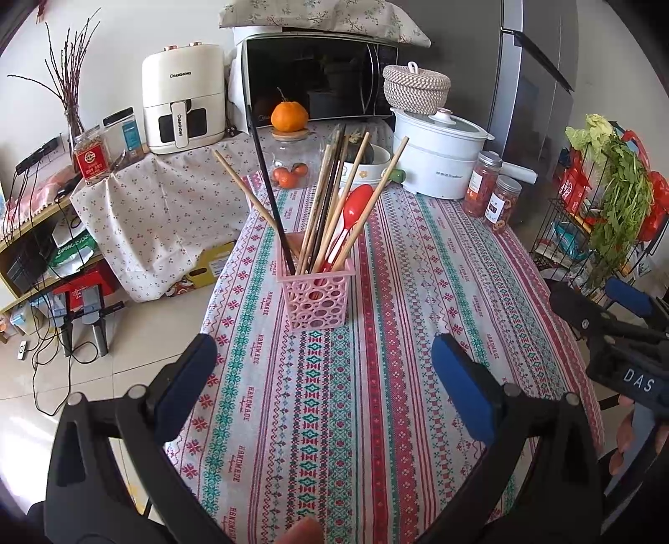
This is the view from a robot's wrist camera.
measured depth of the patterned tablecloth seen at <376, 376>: 264 mm
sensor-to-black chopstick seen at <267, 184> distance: 241 mm
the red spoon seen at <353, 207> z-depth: 255 mm
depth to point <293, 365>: 275 mm
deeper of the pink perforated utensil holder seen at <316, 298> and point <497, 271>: point <497, 271>
